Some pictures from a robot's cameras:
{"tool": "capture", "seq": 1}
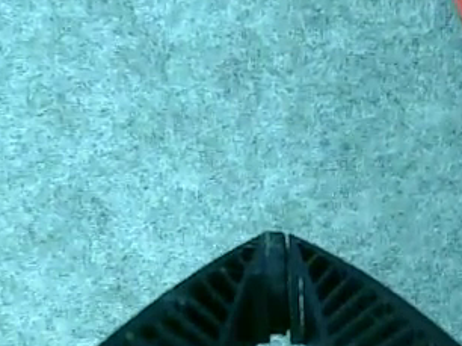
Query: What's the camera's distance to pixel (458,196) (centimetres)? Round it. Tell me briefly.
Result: The camera is separated from pixel (458,196) by 25 cm.
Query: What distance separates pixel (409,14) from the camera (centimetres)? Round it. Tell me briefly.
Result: The z-distance from the camera to pixel (409,14) is 24 cm.
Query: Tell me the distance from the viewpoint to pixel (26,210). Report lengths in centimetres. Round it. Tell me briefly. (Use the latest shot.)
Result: The camera is separated from pixel (26,210) by 27 cm.
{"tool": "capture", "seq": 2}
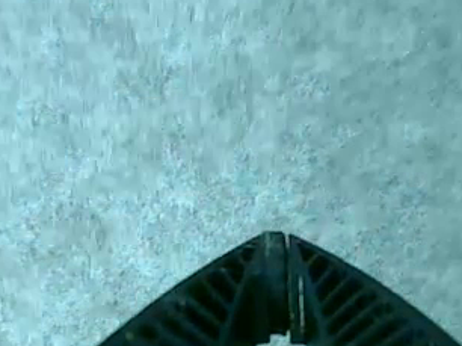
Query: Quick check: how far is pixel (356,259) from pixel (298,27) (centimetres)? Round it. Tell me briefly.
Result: Pixel (298,27) lies at a distance from pixel (356,259) of about 10 cm.
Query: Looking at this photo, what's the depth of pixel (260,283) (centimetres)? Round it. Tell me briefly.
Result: Pixel (260,283) lies at roughly 12 cm from the camera.
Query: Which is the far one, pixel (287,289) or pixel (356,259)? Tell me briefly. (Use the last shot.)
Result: Of the pair pixel (287,289) and pixel (356,259), the one farther out is pixel (356,259).
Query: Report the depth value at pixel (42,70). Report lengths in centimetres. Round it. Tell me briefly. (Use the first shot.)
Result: Pixel (42,70) sits 25 cm from the camera.
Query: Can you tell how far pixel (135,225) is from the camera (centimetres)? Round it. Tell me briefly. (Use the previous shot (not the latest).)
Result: The camera is separated from pixel (135,225) by 27 cm.
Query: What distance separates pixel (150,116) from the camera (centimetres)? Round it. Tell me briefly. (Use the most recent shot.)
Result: The camera is separated from pixel (150,116) by 27 cm.
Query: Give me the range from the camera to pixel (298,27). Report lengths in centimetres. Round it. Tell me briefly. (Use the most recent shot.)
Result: In camera coordinates, pixel (298,27) has a depth of 26 cm.
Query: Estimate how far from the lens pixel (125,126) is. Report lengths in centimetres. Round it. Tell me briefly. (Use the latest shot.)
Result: Pixel (125,126) lies at roughly 27 cm from the camera.
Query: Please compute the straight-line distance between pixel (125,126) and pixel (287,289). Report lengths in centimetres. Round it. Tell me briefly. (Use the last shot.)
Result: The 3D distance between pixel (125,126) and pixel (287,289) comes to 16 cm.
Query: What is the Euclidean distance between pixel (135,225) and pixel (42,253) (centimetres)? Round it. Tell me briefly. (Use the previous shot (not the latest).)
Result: Measured point to point, pixel (135,225) and pixel (42,253) are 4 cm apart.
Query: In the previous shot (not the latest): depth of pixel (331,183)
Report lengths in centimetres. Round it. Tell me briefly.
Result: Pixel (331,183) appears at a camera distance of 26 cm.
